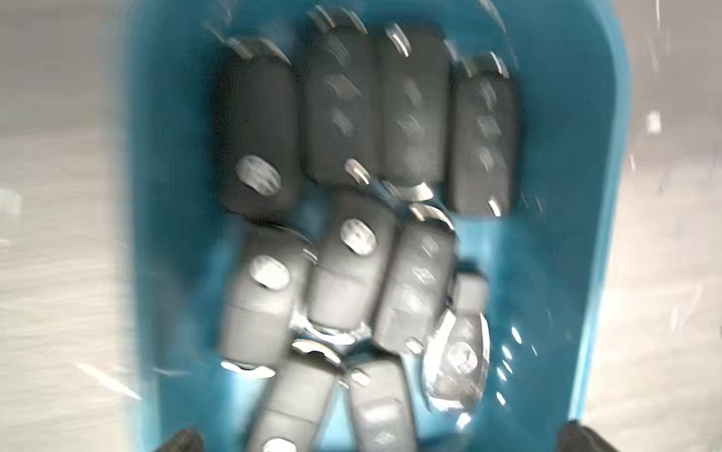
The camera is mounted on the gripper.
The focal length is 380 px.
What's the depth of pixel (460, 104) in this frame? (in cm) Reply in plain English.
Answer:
I'd estimate 16.6 centimeters.
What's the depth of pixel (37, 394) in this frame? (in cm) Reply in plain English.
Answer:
I'd estimate 18.2 centimeters.
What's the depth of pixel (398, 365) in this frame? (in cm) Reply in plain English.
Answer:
I'd estimate 17.8 centimeters.
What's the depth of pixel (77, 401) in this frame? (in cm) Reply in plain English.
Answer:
I'd estimate 18.5 centimeters.
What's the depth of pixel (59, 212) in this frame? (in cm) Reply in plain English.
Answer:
I'd estimate 17.2 centimeters.
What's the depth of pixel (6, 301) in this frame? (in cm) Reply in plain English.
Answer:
I'd estimate 17.4 centimeters.
